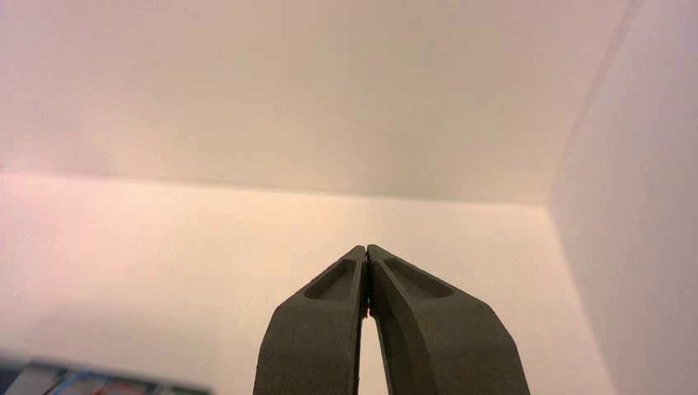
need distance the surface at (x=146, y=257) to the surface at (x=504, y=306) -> Approx. 54.9 centimetres
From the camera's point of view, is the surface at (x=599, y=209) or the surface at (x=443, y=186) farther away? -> The surface at (x=443, y=186)
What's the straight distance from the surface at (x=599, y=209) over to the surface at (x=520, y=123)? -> Approx. 16.2 centimetres
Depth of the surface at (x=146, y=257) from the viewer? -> Approx. 56.0 centimetres
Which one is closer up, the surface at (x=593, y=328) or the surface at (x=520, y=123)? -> The surface at (x=593, y=328)
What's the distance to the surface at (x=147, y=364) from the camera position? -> Approx. 43.7 centimetres
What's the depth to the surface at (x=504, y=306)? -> Approx. 48.4 centimetres
